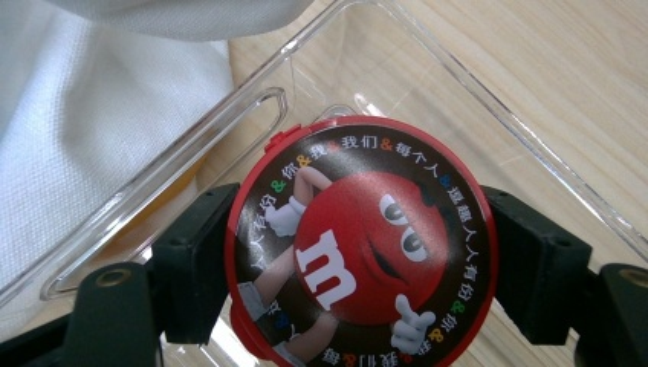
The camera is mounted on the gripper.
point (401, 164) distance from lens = 7.4 cm
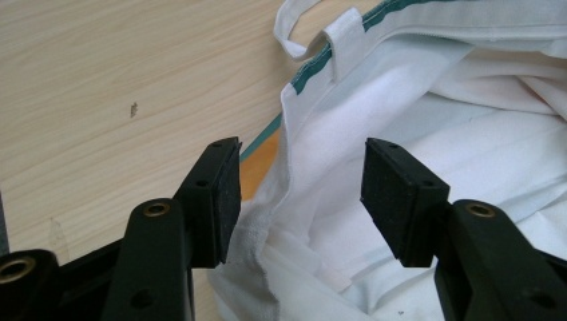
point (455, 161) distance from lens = 22.5 cm
